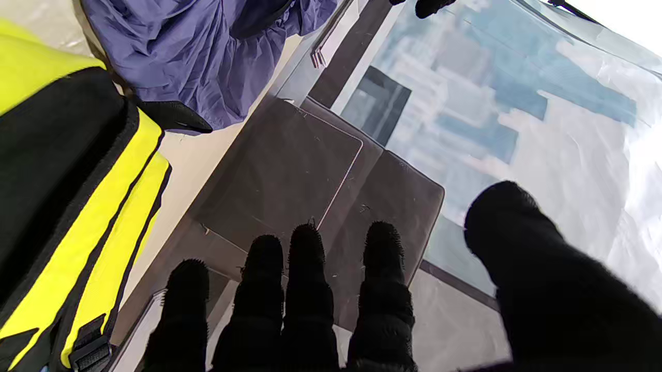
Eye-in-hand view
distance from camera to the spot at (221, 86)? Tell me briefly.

Depth: 10.3 inches.

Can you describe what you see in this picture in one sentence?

Black gripper fingers reach over a flat dark brown item lying on a printed surface, with crumpled purple fabric, a yellow and black bag-like item and shiny clear plastic around it.

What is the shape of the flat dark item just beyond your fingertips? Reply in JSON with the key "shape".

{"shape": "rectangle with rounded corners"}

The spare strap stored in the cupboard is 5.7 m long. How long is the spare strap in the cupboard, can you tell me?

5.7 m

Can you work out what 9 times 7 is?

It's 63.

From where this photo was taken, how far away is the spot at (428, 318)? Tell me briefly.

Looks like 22.5 inches.

